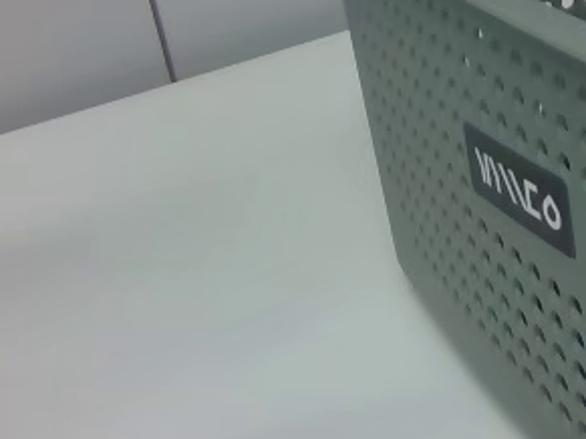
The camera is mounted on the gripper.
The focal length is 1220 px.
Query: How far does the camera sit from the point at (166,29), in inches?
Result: 28.3 inches, roughly.
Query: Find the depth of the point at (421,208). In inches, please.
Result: Roughly 15.7 inches.
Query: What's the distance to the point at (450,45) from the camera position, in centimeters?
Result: 32.4 centimeters or so.
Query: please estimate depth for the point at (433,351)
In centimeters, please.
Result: Looks like 43.0 centimeters.
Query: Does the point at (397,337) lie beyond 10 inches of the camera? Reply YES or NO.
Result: YES
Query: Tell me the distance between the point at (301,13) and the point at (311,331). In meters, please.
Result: They're about 0.328 meters apart.
